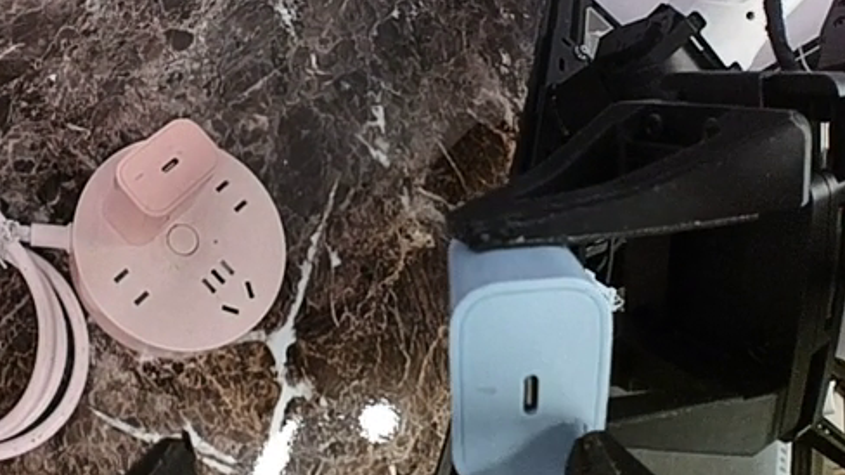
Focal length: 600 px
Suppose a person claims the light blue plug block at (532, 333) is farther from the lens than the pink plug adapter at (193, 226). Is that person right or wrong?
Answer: wrong
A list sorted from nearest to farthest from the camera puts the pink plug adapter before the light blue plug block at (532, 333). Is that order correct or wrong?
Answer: wrong
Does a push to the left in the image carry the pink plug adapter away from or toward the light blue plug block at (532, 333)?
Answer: away from
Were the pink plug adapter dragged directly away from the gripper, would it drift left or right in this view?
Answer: left
